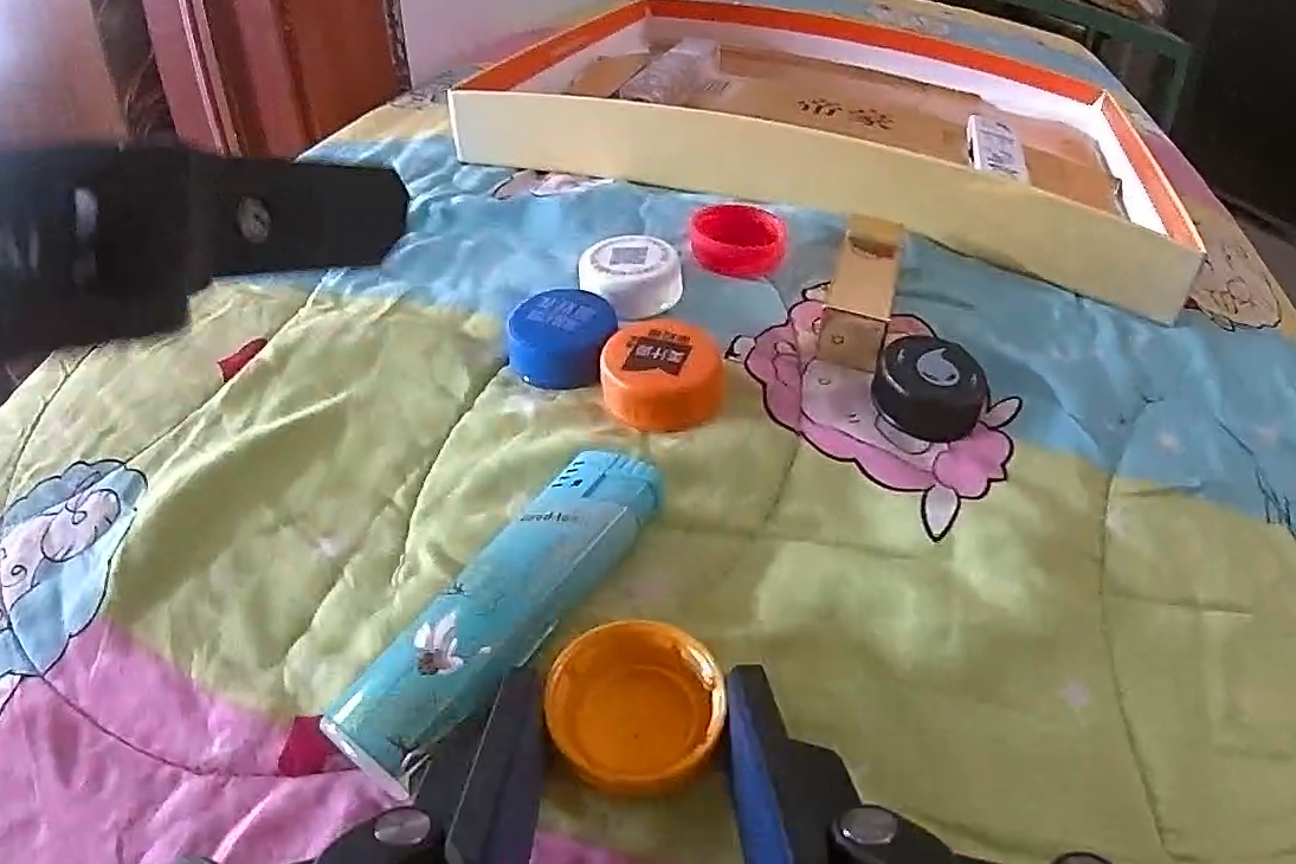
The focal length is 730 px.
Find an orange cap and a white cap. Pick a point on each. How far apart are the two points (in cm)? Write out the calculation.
Orange cap: at (659, 373), depth ≈ 16.8 cm
White cap: at (632, 269), depth ≈ 19.8 cm
Difference across the image ≈ 3.6 cm
Depth difference = 19.8 - 16.8 = 3.0 cm
Total distance = √(difference across the image² + depth difference²) = √(3.6² + 3.0²) = 4.7 cm
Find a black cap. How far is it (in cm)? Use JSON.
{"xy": [932, 382], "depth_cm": 16.9}
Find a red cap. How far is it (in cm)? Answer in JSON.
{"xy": [739, 236], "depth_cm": 22.8}
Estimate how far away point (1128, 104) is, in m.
0.429
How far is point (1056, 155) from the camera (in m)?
0.301
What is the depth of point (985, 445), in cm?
17.0
